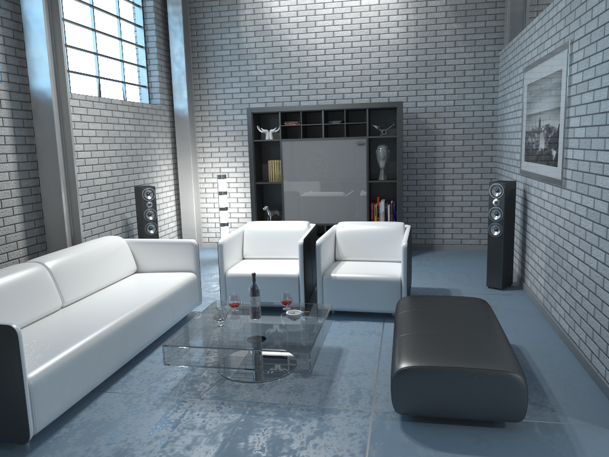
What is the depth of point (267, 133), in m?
6.71
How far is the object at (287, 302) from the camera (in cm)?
375.3
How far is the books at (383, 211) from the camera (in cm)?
664.5
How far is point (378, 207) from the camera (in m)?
6.64
